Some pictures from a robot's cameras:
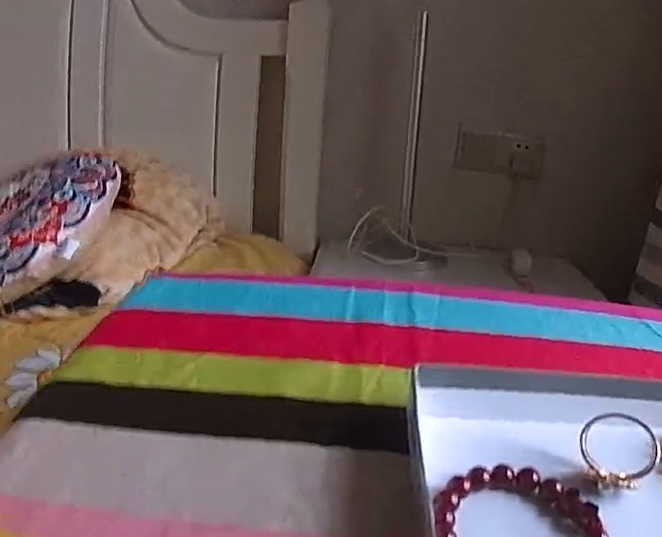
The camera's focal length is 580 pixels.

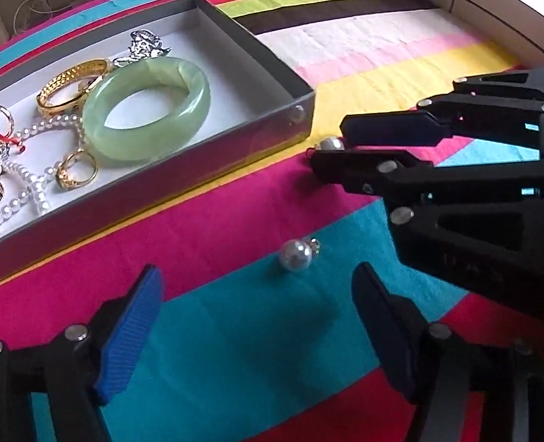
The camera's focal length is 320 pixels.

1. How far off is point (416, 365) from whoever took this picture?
6.6 cm
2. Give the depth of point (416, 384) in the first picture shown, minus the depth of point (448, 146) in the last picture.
10.1 cm
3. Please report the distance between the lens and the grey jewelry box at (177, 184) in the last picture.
14.1 cm
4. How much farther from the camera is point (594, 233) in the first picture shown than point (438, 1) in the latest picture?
83.0 cm
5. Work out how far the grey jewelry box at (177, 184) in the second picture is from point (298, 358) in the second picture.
9.2 cm
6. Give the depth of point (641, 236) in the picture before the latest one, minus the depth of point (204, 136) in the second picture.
95.4 cm
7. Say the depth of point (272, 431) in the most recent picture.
10.1 cm
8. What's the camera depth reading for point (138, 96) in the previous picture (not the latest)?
108.0 cm
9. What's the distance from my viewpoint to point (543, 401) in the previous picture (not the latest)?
29.4 cm
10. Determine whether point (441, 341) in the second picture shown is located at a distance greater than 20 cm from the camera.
No
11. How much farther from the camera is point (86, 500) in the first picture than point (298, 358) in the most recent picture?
11.6 cm
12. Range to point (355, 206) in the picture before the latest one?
115.3 cm
